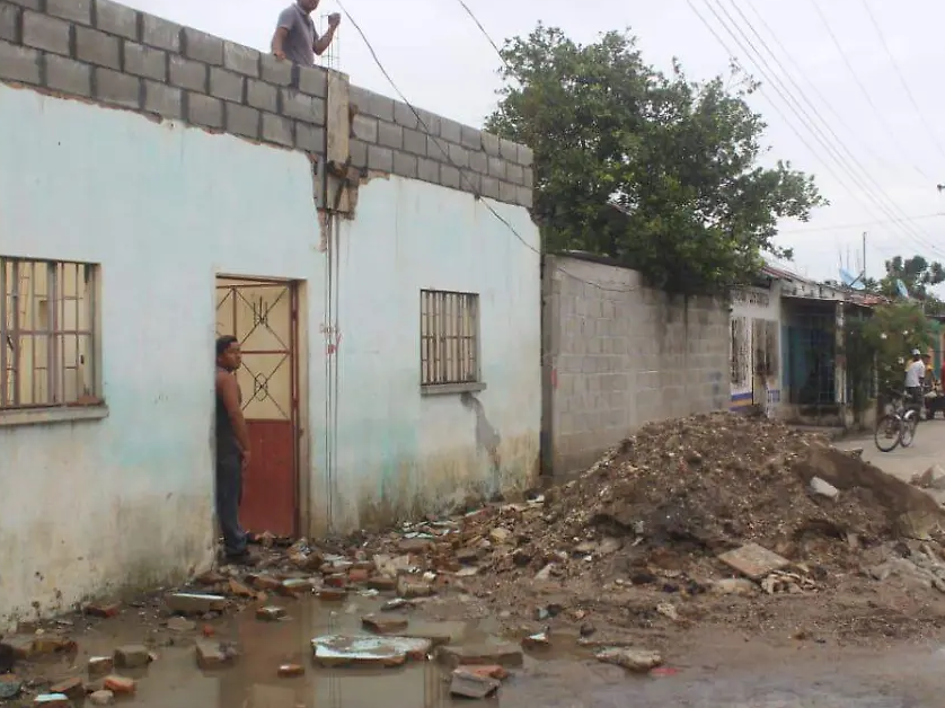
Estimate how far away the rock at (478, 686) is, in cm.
579.7
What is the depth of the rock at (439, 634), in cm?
707.0
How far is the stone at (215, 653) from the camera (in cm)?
635.5
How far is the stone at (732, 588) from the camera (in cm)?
787.9
